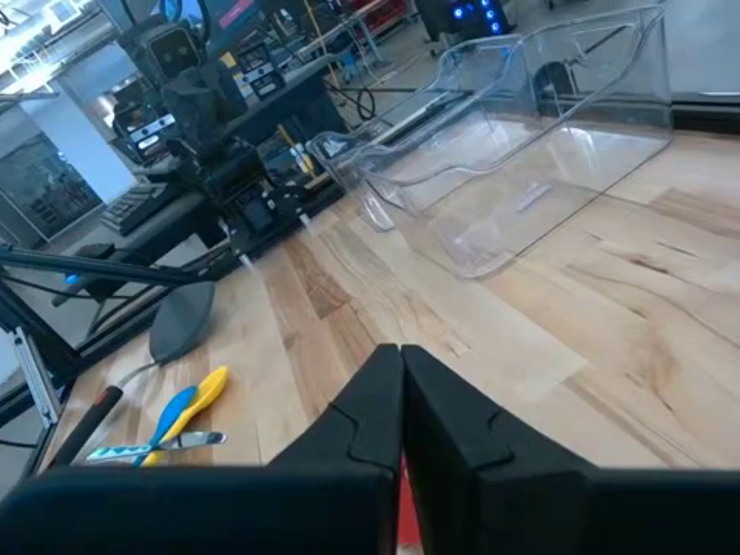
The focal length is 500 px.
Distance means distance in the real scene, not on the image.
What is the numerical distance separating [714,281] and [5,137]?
5452 mm

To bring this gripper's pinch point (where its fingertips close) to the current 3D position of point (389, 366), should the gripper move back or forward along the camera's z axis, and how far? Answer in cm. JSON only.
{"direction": "back", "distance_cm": 2.0}

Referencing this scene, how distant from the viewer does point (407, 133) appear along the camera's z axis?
816 mm

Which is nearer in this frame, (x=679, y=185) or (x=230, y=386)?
(x=679, y=185)

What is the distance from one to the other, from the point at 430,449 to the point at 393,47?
6.688 metres

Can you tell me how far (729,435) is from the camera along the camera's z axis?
22.9 centimetres

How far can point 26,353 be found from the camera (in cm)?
67.5

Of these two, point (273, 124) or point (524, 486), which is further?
point (273, 124)

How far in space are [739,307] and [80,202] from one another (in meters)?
5.328

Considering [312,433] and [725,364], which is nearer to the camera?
[312,433]

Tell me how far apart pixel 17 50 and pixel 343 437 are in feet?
17.961

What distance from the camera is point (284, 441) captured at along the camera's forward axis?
1.245 ft

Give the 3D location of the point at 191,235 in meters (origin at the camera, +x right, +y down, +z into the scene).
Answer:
(-0.381, -0.090, 1.056)

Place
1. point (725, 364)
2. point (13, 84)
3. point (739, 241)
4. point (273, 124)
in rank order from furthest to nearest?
point (13, 84), point (273, 124), point (739, 241), point (725, 364)

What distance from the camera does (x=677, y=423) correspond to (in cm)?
24.5

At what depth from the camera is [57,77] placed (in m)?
4.347

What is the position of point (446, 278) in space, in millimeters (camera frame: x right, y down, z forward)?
(67, 1, 447)

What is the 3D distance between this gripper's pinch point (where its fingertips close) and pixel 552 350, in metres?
0.239

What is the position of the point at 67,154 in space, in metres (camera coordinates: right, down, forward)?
(-2.827, -1.142, 4.555)

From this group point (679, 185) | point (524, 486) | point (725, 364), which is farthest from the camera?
point (679, 185)

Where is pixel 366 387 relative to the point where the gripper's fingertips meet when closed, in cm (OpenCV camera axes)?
(-0.8, -0.1, -2.9)

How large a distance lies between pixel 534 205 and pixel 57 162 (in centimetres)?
522.4

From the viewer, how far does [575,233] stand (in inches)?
15.92

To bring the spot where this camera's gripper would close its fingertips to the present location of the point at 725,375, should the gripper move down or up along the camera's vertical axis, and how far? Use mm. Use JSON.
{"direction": "down", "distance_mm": 30}

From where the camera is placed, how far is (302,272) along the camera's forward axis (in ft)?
2.016

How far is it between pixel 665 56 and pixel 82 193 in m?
5.209

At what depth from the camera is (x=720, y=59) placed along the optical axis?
1.416 feet
